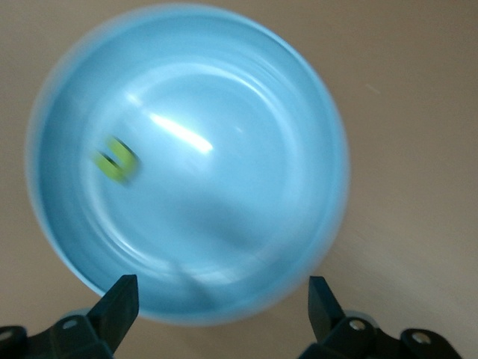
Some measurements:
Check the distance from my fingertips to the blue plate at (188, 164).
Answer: My estimate: 89 millimeters.
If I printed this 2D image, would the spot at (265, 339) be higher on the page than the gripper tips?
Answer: No.
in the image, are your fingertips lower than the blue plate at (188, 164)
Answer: Yes.
